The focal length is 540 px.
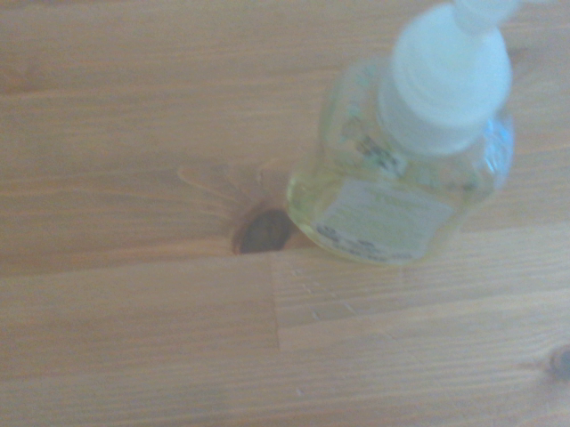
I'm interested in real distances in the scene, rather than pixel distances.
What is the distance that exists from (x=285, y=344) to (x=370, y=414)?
0.050 meters

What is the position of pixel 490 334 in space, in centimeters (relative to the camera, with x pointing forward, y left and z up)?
(25.9, -9.9, -5.5)

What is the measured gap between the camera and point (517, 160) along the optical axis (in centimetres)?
27.7

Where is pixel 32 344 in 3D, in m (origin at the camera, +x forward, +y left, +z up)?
(0.257, 0.118, -0.059)

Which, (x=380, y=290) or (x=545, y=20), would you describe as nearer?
(x=380, y=290)

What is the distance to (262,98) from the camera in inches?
11.19

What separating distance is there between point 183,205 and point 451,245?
13.5 centimetres

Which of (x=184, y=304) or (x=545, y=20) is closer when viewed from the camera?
(x=184, y=304)

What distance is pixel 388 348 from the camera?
25.7cm

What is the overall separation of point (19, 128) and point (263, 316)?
15.8 centimetres

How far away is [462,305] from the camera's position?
0.261 metres

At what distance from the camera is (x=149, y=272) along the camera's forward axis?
264 mm

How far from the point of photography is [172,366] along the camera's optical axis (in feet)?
0.837

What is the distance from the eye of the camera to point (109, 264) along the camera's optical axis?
0.265 metres

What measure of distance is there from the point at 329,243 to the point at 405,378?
2.93 inches

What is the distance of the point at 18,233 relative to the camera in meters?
0.268

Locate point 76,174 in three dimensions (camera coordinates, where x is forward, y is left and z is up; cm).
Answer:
(27.5, 10.4, 2.3)

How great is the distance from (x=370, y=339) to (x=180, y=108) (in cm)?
15.2

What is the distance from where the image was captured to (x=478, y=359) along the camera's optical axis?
0.256m

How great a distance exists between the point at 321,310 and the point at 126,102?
0.485 feet
